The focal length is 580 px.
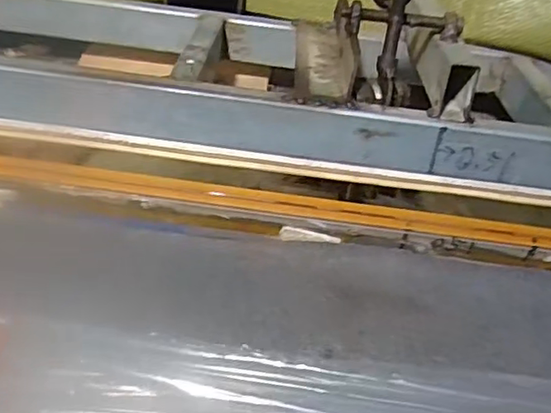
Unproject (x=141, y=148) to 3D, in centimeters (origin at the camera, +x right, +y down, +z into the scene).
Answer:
(-9.8, -4.2, 42.3)

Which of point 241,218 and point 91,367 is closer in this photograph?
point 91,367

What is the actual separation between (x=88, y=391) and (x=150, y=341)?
0.053m

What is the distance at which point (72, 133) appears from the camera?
0.412 m

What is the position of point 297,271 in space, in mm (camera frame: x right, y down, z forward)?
(18, 54, 477)

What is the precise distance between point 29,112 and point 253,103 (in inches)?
6.15

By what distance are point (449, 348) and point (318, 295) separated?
10.6 cm

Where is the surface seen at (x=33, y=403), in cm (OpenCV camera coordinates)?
(-15.7, 12.8, 36.7)

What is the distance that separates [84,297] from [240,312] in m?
0.116

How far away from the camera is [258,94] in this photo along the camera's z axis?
40.5 cm

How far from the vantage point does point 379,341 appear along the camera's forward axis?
0.434 m

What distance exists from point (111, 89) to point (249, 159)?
0.106 metres

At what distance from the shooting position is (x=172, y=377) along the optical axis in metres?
0.394

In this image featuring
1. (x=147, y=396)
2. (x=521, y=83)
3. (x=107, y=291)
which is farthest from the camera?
(x=521, y=83)

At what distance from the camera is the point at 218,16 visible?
537 mm

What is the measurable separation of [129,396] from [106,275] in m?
0.097

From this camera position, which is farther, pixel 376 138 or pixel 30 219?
pixel 30 219

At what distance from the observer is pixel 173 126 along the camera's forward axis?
40.9 cm

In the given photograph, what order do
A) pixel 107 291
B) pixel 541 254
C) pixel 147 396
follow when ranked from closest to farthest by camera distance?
pixel 147 396
pixel 107 291
pixel 541 254

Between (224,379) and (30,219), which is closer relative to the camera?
(224,379)

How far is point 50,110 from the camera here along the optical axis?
1.319 feet

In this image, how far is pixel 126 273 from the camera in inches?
17.35

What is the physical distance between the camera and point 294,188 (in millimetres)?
538
